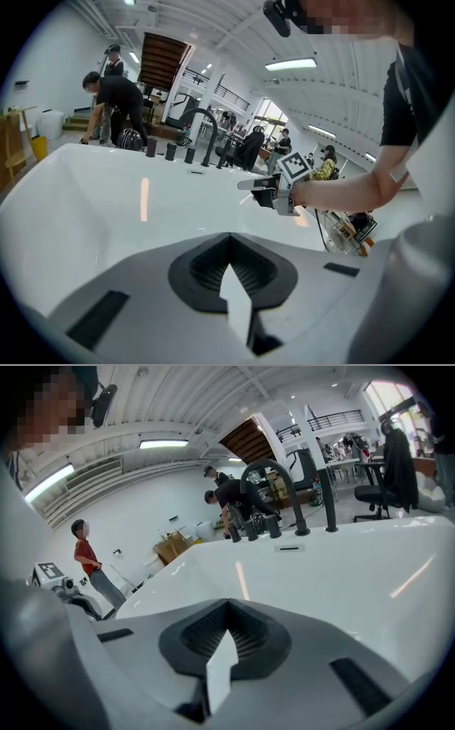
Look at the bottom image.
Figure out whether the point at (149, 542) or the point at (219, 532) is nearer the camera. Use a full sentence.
Weighing the point at (219, 532) against the point at (149, 542) for camera distance, the nearer is the point at (149, 542).
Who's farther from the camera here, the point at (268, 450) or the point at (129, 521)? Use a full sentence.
Between the point at (268, 450) and the point at (129, 521), the more distant from the lens is the point at (268, 450).
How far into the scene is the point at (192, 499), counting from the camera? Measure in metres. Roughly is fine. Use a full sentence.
The photo places the point at (192, 499) at a depth of 3.2 m.
